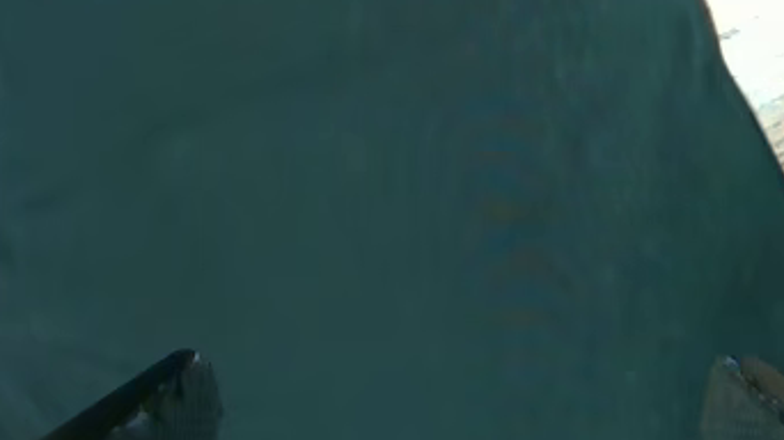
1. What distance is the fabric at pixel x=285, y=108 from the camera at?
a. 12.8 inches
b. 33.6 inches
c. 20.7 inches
a
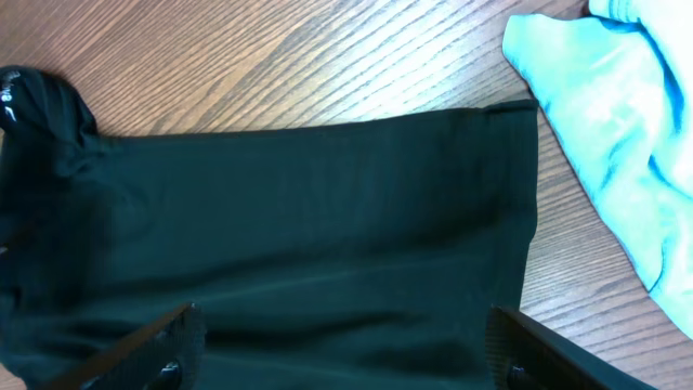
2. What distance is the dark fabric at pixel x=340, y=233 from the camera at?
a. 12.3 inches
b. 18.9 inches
a
